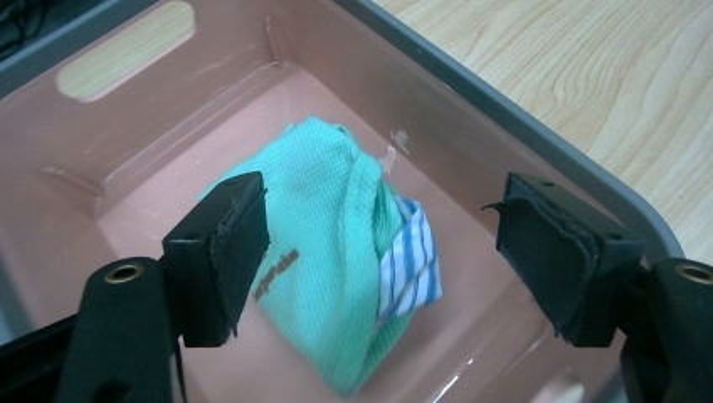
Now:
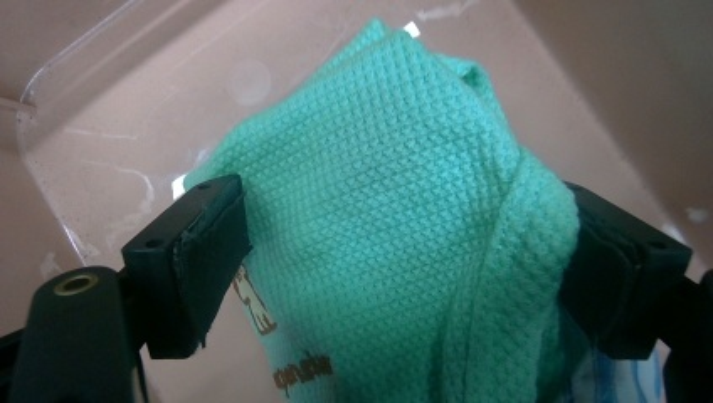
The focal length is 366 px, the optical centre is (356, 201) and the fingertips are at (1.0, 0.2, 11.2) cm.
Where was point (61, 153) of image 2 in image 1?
[119, 216]
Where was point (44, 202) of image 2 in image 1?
[106, 244]
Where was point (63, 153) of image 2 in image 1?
[120, 216]
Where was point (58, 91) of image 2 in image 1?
[120, 183]
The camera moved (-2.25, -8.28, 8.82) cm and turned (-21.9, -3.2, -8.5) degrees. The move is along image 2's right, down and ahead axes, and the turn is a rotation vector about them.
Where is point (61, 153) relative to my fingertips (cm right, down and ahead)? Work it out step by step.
Match in image 1: (119, 216)
Lens distortion: small
Corrected for the turn = (119, 216) rotated by (21.9, 3.2, 8.5) degrees = (141, 37)
Disparity in y = 37 - 153 = -116 px
Pixels from centre = 37 - 201 = -164 px
Depth = (focal length * move down - pixels from centre * move ahead) / disparity = (366 * (-8.28) - (-164) * 8.82) / (-116) = (-3030.48 - (-1446.48)) / (-116) = -1584 / (-116) = 13.7 cm
Right of the camera = (x - centre x) * depth / focal length = (61 - 356) * 13.7 / 366 = -11.0 cm
Down from the camera = (y - centre y) * depth / focal length = (153 - 201) * 13.7 / 366 = -1.8 cm
Offset = (right, down, depth) - fingertips = (-11.0, -1.8, 13.7) - (1.0, 0.2, 11.2) = (-12.0, -2.0, 2.5) cm
Between the fingers? no
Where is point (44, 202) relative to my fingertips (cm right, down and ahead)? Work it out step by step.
Match in image 1: (106, 244)
Lens distortion: small
Corrected for the turn = (106, 244) rotated by (21.9, 3.2, 8.5) degrees = (131, 66)
Disparity in y = 66 - 202 = -136 px
Pixels from centre = 66 - 201 = -135 px
Depth = (focal length * move down - pixels from centre * move ahead) / disparity = (366 * (-8.28) - (-135) * 8.82) / (-136) = (-3030.48 - (-1190.7)) / (-136) = -1839.78 / (-136) = 13.5 cm
Right of the camera = (x - centre x) * depth / focal length = (44 - 356) * 13.5 / 366 = -11.5 cm
Down from the camera = (y - centre y) * depth / focal length = (202 - 201) * 13.5 / 366 = 0.0 cm
Offset = (right, down, depth) - fingertips = (-11.5, 0.0, 13.5) - (1.0, 0.2, 11.2) = (-12.5, -0.2, 2.3) cm
Between the fingers? no
